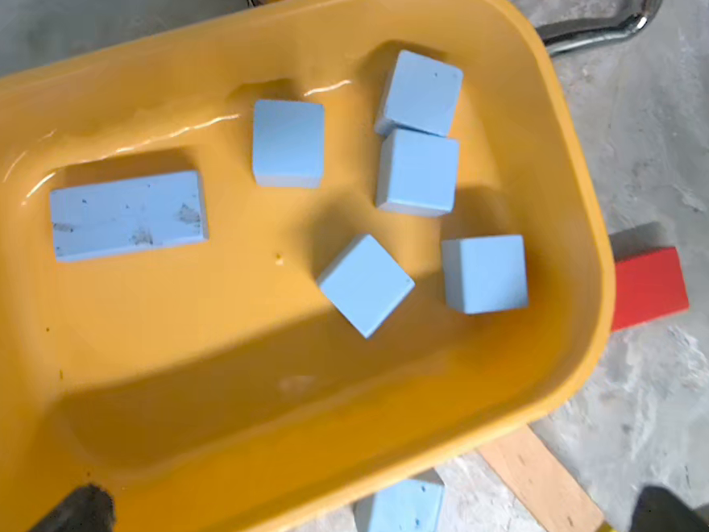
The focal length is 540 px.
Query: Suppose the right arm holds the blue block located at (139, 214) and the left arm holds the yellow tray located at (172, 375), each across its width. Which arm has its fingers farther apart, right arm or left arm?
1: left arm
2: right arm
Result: 1
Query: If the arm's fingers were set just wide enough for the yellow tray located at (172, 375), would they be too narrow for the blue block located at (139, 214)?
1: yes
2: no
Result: 2
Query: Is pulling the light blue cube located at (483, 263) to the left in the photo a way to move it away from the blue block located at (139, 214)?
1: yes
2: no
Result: 2
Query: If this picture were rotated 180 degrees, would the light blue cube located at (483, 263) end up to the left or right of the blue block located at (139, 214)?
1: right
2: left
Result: 2
